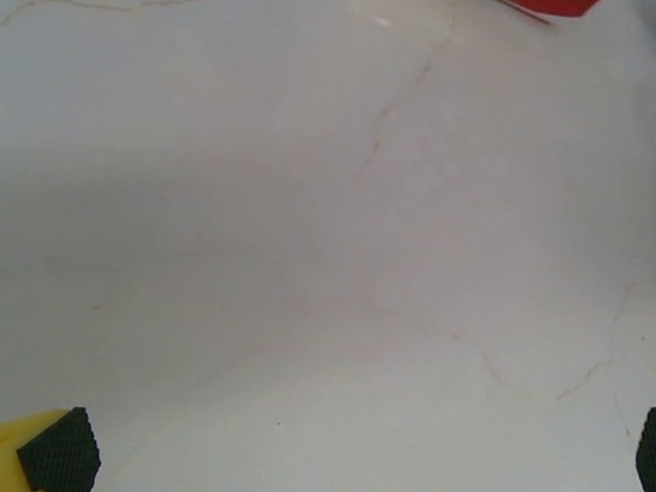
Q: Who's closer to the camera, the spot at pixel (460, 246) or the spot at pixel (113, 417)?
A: spot at pixel (113, 417)
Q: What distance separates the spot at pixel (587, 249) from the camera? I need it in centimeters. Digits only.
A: 29.9
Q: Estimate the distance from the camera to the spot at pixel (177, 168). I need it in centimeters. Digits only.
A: 22.8
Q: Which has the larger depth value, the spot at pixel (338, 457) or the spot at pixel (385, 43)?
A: spot at pixel (385, 43)
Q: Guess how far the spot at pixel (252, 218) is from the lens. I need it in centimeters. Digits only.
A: 23.3
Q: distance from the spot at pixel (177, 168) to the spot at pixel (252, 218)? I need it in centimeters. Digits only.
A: 3.6
